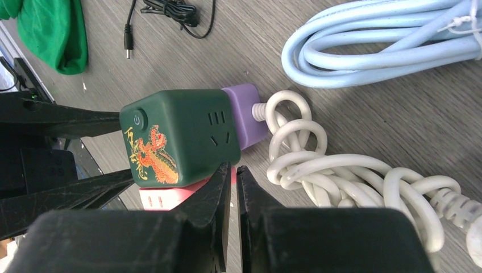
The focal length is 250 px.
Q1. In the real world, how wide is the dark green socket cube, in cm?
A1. 7.4 centimetres

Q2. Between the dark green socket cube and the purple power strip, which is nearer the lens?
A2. the dark green socket cube

